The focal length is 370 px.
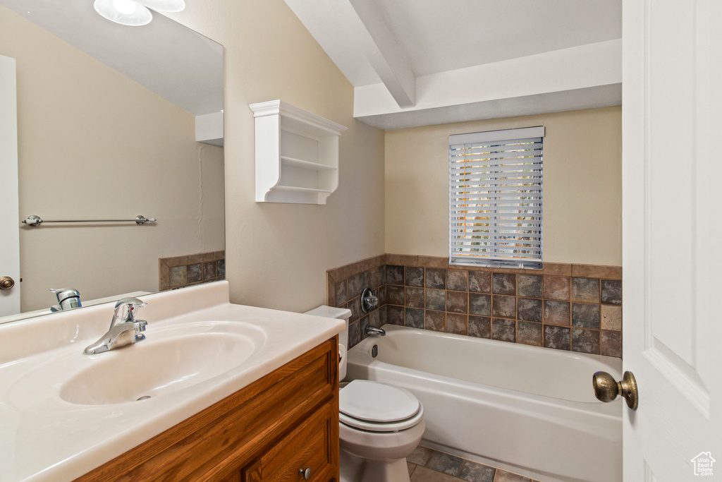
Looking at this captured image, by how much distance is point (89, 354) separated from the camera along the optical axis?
0.95m

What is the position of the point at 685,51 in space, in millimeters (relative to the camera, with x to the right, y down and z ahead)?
(400, -233, 453)

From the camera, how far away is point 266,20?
1743mm

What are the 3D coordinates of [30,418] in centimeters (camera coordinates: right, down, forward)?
(-56, 30, 63)

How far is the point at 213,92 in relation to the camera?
148 cm

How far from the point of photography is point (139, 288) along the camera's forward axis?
1219 mm

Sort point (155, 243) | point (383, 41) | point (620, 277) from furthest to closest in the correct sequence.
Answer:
point (620, 277)
point (383, 41)
point (155, 243)

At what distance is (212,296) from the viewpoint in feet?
4.79

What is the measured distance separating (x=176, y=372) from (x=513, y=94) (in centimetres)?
215

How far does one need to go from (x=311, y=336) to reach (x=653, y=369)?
780 millimetres

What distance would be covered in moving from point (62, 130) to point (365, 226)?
1.95 m

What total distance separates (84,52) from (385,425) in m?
1.67

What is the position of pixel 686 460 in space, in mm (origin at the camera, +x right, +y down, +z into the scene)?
(394, 266, 446)

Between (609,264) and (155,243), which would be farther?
(609,264)

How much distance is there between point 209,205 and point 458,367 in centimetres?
210

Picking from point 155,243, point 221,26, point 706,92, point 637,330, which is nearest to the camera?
point 706,92

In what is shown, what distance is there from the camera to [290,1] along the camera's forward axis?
1.87 meters

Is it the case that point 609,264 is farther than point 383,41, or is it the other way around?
point 609,264

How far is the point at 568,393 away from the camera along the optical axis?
2.35 meters

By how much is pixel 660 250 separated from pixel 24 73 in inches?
56.0

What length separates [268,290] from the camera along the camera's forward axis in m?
1.78

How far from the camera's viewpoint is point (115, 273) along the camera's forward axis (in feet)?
3.79

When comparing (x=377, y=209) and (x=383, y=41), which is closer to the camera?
(x=383, y=41)
